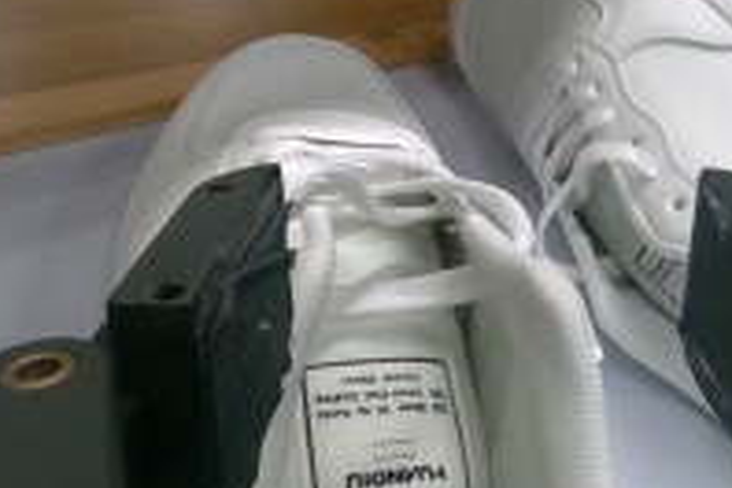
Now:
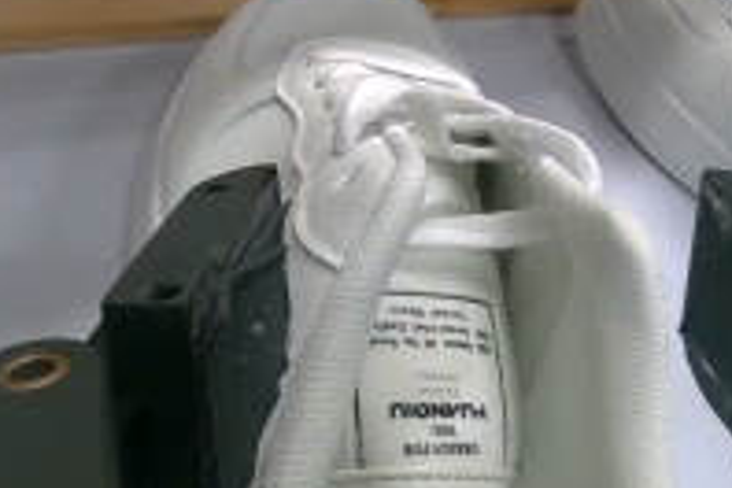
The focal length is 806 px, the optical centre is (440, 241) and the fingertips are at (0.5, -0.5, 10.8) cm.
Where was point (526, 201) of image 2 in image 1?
[464, 258]
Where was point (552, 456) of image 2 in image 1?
out of view
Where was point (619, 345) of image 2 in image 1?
[552, 399]
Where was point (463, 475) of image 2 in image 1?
out of view
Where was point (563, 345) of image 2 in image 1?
[515, 396]
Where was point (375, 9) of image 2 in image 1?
[321, 76]
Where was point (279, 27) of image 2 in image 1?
[225, 108]
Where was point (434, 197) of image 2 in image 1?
[379, 262]
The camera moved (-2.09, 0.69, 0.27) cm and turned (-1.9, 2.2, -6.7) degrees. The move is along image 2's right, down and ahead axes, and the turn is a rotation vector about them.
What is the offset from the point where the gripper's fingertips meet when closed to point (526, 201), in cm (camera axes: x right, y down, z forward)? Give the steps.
Same point in image 1: (464, 258)
Lens distortion: small
Without the rotation = (464, 258) rotated by (1.9, -2.2, 6.7) degrees = (433, 232)
Shift in x = 433 - 526 = -93 px
Pixels from centre = 433 - 440 = -7 px
Depth = (focal length * move right - pixels from centre * move ahead) / shift = (806 * (-2.09) - (-7) * 0.27) / (-93) = (-1684.54 - (-1.89)) / (-93) = -1682.65 / (-93) = 18.1 cm
Right of the camera = (x - centre x) * depth / focal length = (526 - 440) * 18.1 / 806 = 1.9 cm
Down from the camera = (y - centre y) * depth / focal length = (201 - 241) * 18.1 / 806 = -0.9 cm
From the fingertips = (right, down, depth) - fingertips = (1.9, -0.9, 18.1) - (0.5, -0.5, 10.8) = (1.4, -0.4, 7.3) cm
Is that point where the fingertips would close? no
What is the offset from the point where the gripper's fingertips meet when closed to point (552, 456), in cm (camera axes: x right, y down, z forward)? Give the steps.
Same point in image 1: out of view, so can't triangulate
Depth: about 17.0 cm
Right of the camera = (x - centre x) * depth / focal length = (552 - 440) * 17.0 / 806 = 2.4 cm
Down from the camera = (y - centre y) * depth / focal length = (456 - 241) * 17.0 / 806 = 4.5 cm
From the fingertips = (right, down, depth) - fingertips = (2.4, 4.5, 17.0) - (0.5, -0.5, 10.8) = (1.9, 5.0, 6.2) cm
Is that point where the fingertips would close? no
